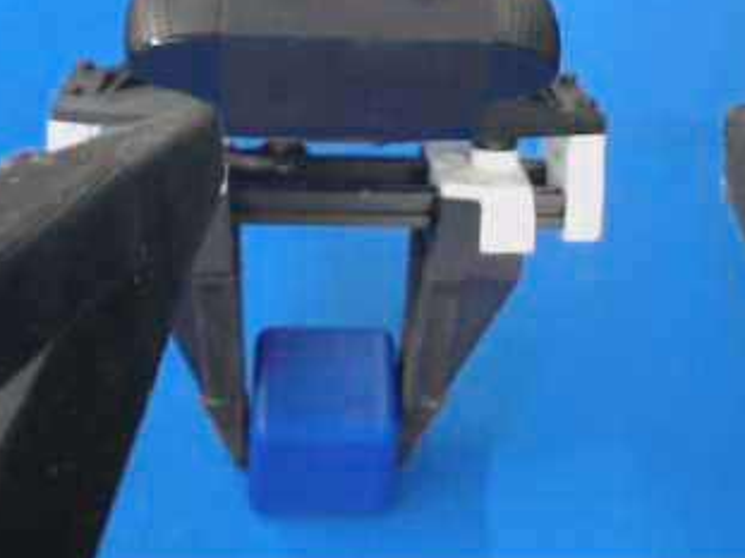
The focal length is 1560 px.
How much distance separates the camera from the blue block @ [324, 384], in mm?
420 mm, roughly.
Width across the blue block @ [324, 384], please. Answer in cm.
About 3.8 cm across.
